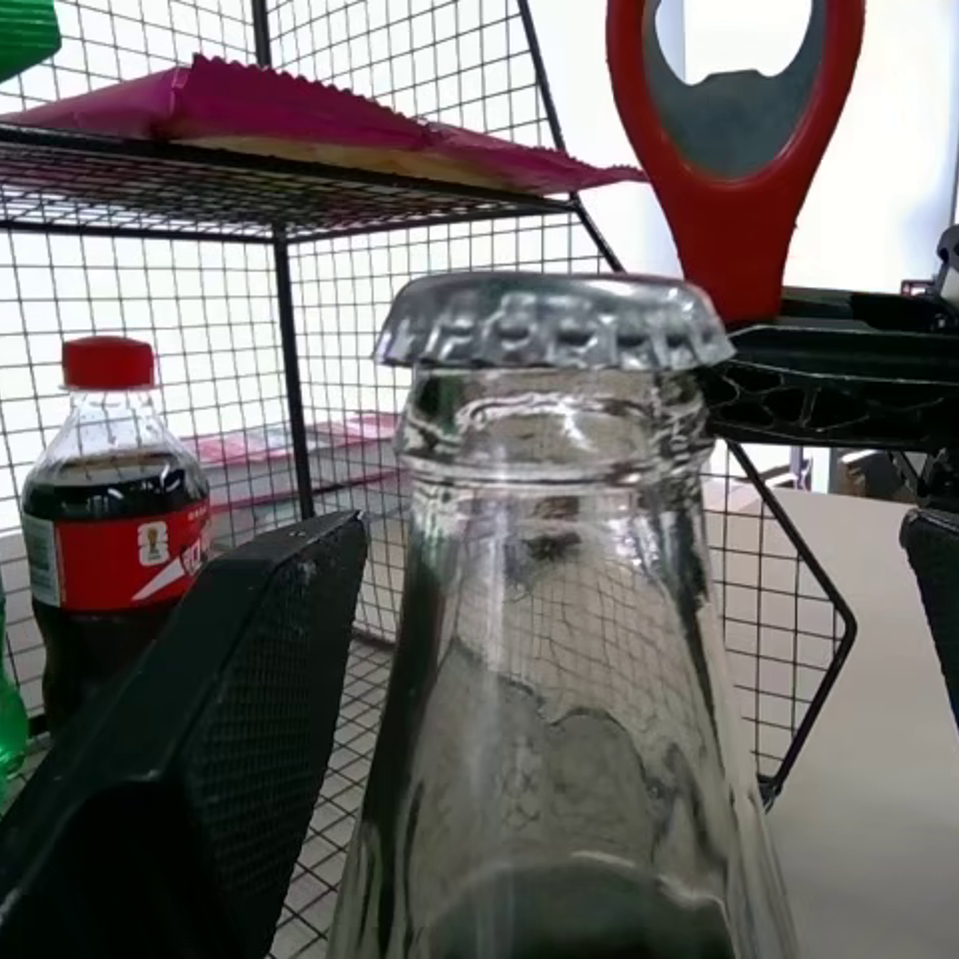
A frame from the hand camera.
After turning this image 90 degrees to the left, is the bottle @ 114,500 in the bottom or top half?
bottom

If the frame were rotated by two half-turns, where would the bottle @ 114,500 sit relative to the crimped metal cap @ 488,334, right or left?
left

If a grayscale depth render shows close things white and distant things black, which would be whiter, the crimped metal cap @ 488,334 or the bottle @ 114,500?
the crimped metal cap

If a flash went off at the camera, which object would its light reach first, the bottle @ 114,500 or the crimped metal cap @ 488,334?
the crimped metal cap

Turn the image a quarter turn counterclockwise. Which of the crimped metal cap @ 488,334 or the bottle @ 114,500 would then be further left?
the crimped metal cap

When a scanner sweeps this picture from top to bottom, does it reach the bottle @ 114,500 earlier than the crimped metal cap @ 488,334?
no

